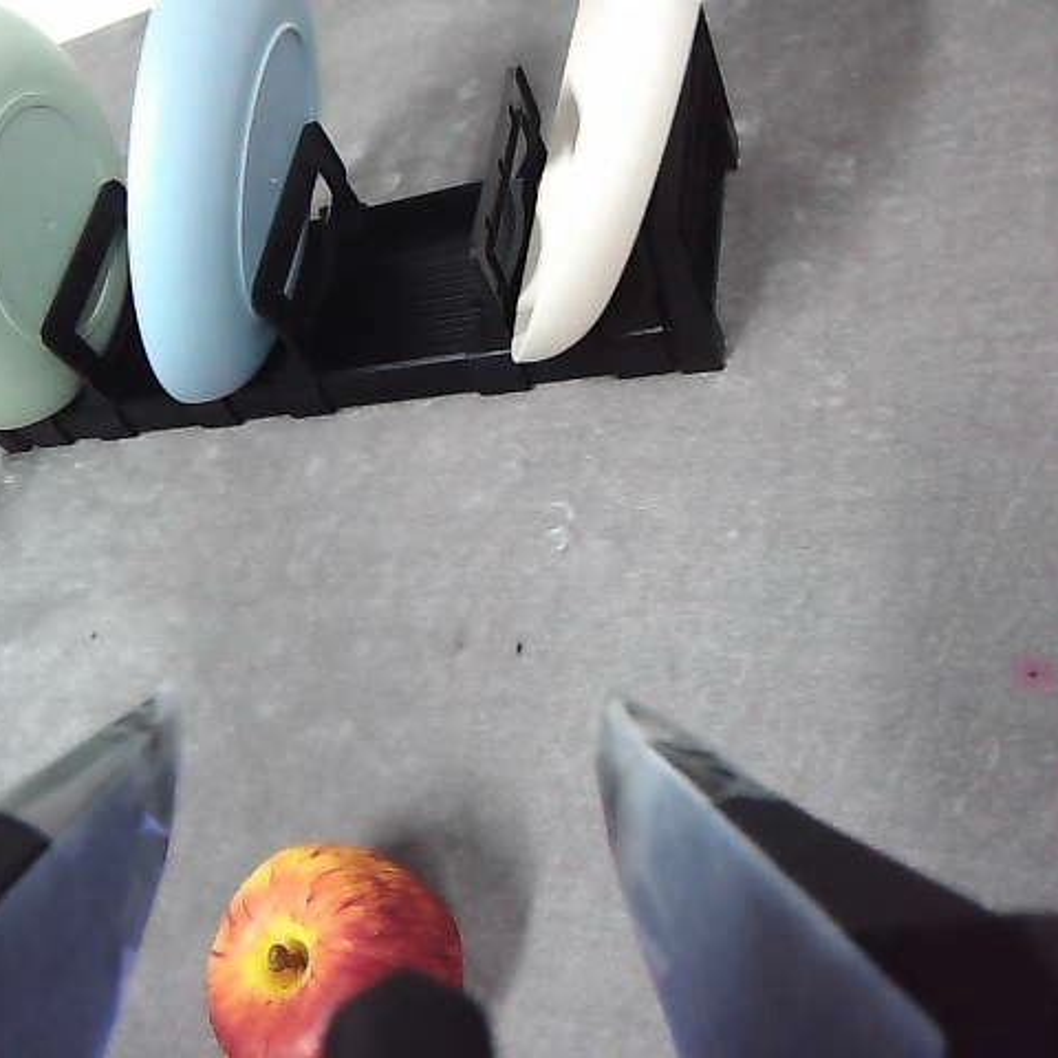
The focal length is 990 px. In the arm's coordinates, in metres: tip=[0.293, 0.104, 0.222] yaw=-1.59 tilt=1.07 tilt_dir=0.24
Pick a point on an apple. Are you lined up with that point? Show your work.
Apple: at (322, 920)
Going straight down, the gripper lands at: (690, 1016)
Gap right in the image ≈ -0.086 m
Gap up in the image ≈ 0.019 m
Image right, in the arm's axes = (cos(yaw), sin(yaw)) = (cos(-1.59), sin(-1.59)) = (-0.019, -1.000)
Image up, in the arm's axes = (-sin(yaw), cos(yaw)) = (1.000, -0.019)
Move = gap right × image right + gap up × image up = -0.086 × (-0.019, -1.000) + 0.019 × (1.000, -0.019) = (0.021, 0.086) m
New position = tip + move = (0.293, 0.104) + (0.021, 0.086) = (0.314, 0.190) m
Distance to move = √(0.021² + 0.086²) = 0.089 m
Lined up (within 0.02 m)? 0.089 ≥ 0.02, so no
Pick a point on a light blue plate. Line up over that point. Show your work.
Light blue plate: at (225, 89)
Going straight down, the gripper lands at: (690, 1016)
Gap right in the image ≈ -0.079 m
Gap up in the image ≈ 0.268 m
Image right, in the arm's axes = (cos(yaw), sin(yaw)) = (cos(-1.59), sin(-1.59)) = (-0.019, -1.000)
Image up, in the arm's axes = (-sin(yaw), cos(yaw)) = (1.000, -0.019)
Move = gap right × image right + gap up × image up = -0.079 × (-0.019, -1.000) + 0.268 × (1.000, -0.019) = (0.270, 0.074) m
New position = tip + move = (0.293, 0.104) + (0.270, 0.074) = (0.563, 0.178) m
Distance to move = √(0.270² + 0.074²) = 0.280 m
Lined up already (within 0.02 m)? 0.280 ≥ 0.02, so no
